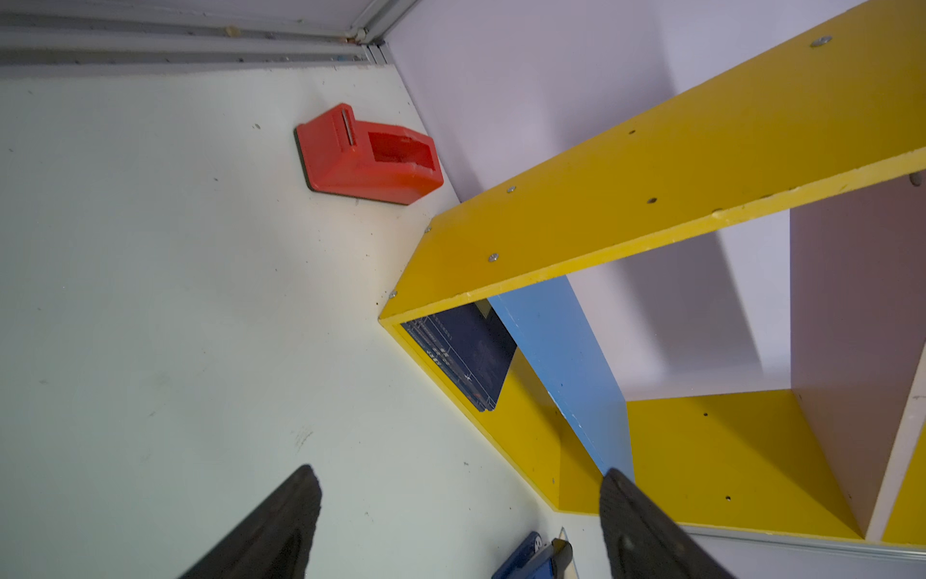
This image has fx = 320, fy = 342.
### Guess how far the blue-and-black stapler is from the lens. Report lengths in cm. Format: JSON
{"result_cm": 49.4}

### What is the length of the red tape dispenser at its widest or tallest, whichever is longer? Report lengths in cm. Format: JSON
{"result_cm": 15.8}

